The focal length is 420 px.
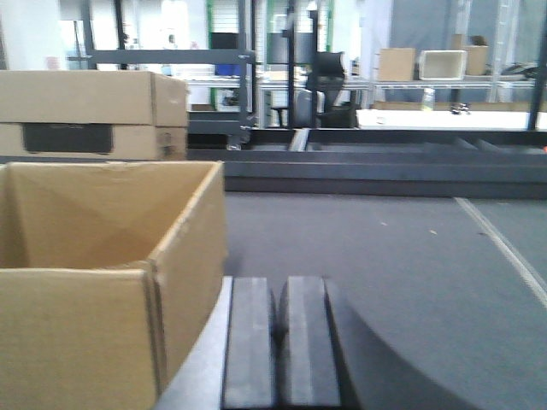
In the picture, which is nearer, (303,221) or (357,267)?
(357,267)

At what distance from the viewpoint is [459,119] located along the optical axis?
7.426 feet

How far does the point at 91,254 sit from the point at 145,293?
14.93 inches

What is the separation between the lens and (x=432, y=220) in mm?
862

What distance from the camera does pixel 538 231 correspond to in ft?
2.66

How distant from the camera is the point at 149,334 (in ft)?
1.00

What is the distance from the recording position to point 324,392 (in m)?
0.07

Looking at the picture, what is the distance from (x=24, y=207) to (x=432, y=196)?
81.8cm

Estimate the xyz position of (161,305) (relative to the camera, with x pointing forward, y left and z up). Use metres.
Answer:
(0.311, 0.082, -0.084)

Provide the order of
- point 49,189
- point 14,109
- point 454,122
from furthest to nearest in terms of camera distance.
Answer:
point 454,122 → point 14,109 → point 49,189

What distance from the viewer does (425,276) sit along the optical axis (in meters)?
0.66

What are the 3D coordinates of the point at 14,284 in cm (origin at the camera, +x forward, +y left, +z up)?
(29.7, 18.0, -6.5)

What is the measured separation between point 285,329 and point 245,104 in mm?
1647

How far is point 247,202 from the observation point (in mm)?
952

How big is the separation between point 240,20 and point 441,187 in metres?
1.07

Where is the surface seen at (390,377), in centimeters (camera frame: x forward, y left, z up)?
(6.9, -1.9, -3.0)

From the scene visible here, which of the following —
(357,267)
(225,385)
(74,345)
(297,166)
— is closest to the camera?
(225,385)

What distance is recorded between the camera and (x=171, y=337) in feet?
1.09

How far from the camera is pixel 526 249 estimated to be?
2.436ft

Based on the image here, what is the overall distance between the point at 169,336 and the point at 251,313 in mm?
264

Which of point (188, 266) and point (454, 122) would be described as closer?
point (188, 266)

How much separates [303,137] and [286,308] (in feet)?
5.31

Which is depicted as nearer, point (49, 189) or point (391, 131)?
point (49, 189)
